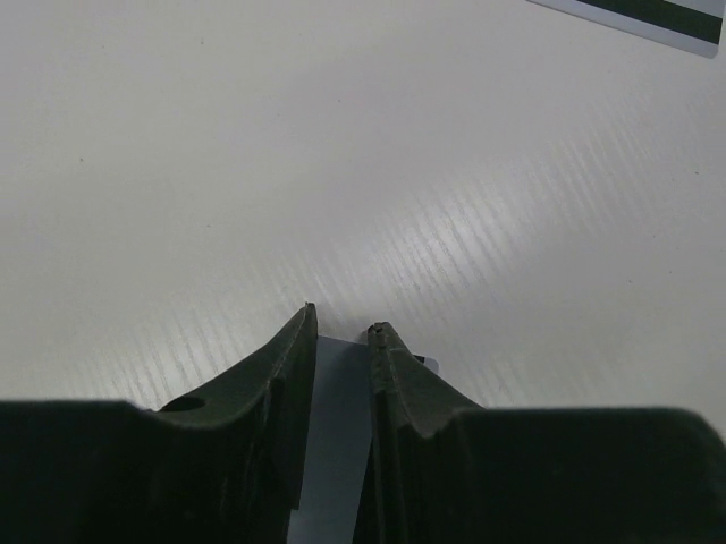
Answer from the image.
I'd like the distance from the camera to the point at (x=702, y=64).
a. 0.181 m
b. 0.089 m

a

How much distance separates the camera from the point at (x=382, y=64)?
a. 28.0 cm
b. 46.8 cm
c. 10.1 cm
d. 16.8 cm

d

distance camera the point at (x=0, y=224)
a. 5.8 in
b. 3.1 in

a

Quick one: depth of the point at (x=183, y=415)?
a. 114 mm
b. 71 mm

b

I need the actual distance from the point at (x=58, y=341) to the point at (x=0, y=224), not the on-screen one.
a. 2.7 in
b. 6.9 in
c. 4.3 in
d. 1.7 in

d

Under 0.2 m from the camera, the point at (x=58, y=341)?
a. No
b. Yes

b

